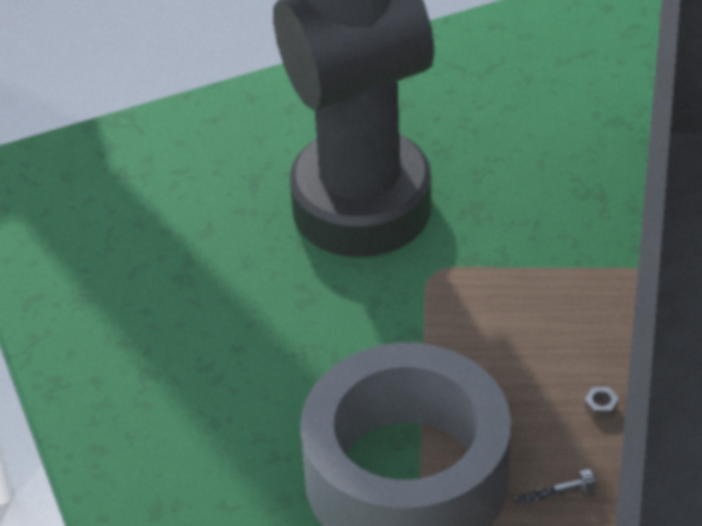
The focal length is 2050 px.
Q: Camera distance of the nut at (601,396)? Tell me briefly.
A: Around 114.4 centimeters.
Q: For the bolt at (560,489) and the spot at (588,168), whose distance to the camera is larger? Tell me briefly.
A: The spot at (588,168) is further.
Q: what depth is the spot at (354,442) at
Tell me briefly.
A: The camera is 113.3 centimeters from the spot at (354,442).
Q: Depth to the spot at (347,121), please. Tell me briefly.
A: It's roughly 117.0 centimeters from the lens.
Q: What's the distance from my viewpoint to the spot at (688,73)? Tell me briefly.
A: That's 125.3 centimeters.
